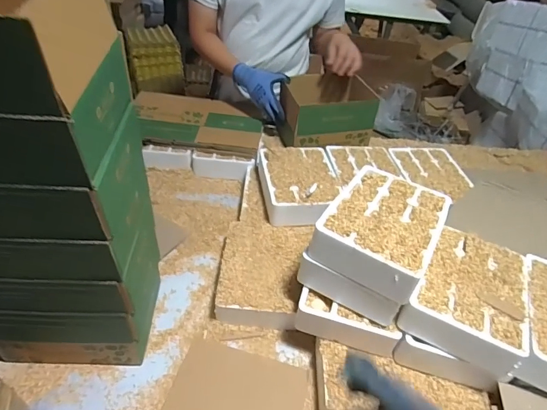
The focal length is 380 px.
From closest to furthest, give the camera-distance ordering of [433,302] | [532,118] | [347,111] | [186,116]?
1. [433,302]
2. [347,111]
3. [186,116]
4. [532,118]

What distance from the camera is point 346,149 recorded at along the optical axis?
1.075 meters

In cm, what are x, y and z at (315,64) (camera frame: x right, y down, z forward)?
(15.4, -51.2, 139.0)

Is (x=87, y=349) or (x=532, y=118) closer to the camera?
(x=87, y=349)

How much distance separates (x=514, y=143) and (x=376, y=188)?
5.330ft

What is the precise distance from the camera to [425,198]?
0.714 meters

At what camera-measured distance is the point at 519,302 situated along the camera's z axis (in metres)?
0.641

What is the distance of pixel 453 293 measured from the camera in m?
0.646

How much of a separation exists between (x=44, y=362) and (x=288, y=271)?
1.584ft

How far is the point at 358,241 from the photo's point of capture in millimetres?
606

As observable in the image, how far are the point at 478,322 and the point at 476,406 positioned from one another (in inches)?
6.32

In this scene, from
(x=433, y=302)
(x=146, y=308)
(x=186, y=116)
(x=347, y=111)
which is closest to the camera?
(x=433, y=302)

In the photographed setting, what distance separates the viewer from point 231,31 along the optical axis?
118.4 centimetres

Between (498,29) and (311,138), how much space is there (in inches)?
58.26

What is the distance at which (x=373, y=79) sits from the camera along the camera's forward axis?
2111mm

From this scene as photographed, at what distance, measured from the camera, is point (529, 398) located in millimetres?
608

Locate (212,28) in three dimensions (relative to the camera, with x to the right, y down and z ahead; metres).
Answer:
(-0.194, -0.560, 1.208)

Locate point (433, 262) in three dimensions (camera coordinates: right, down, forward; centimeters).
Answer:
(29.0, 10.4, 69.0)

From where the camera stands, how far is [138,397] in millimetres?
674

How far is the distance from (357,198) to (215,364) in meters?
0.417

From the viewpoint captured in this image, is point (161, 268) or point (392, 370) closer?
point (392, 370)

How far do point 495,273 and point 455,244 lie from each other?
83 millimetres
